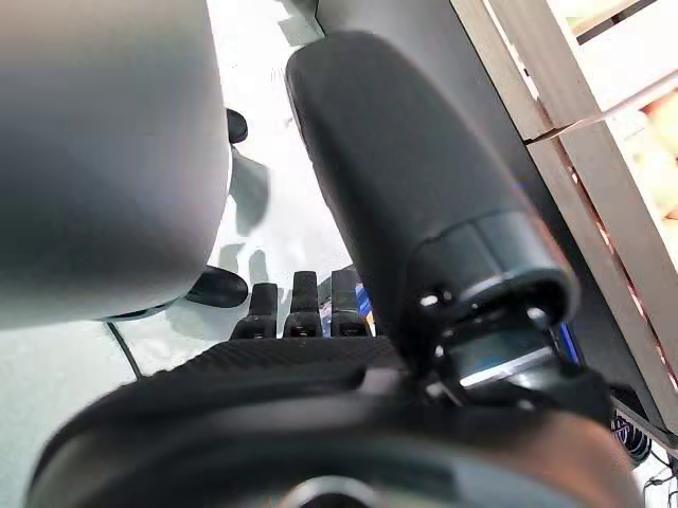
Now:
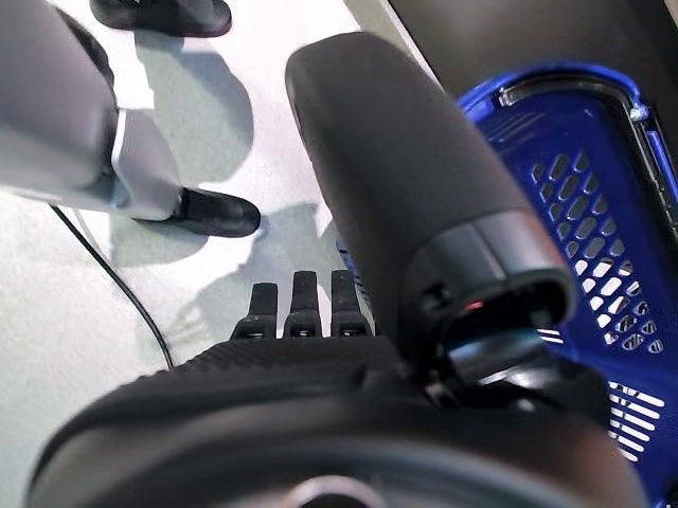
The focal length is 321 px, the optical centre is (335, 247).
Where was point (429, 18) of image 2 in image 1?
out of view
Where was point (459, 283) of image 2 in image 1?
on the gripper
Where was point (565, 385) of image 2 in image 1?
on the gripper
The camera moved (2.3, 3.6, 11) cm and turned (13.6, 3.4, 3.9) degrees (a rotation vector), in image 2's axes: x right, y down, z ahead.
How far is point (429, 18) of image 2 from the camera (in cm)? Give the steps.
Match in image 1: out of view, so can't triangulate
Depth ~ 53.5 cm
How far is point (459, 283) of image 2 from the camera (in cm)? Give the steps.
Match in image 1: it moves with the camera, so can't triangulate
Depth ~ 5.1 cm
